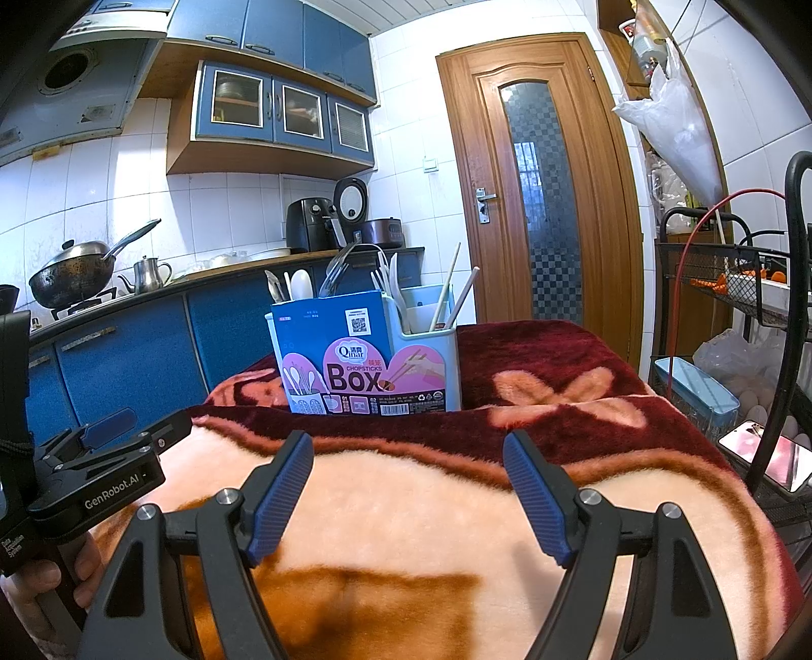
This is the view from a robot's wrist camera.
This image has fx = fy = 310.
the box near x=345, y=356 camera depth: 27.9 cm
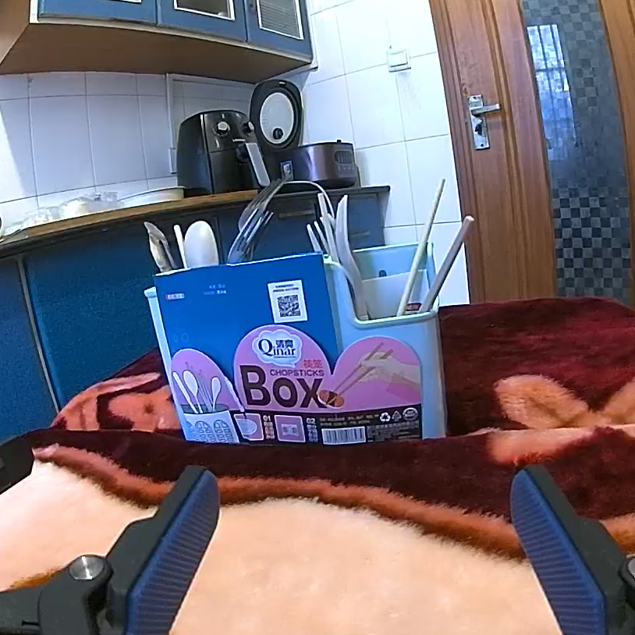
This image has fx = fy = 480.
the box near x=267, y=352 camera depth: 27.9 cm
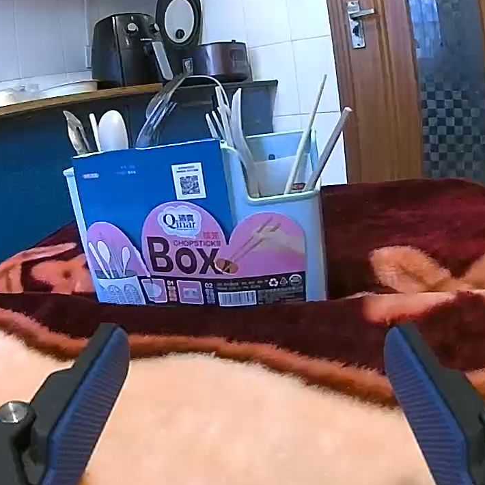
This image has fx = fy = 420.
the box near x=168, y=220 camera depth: 27.9 cm
